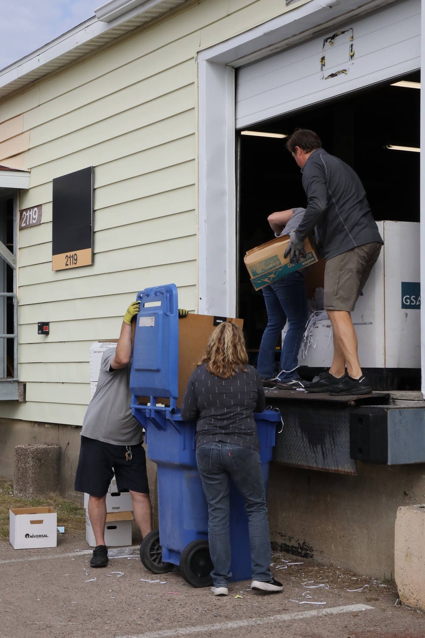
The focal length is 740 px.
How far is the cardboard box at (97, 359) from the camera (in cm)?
705.1
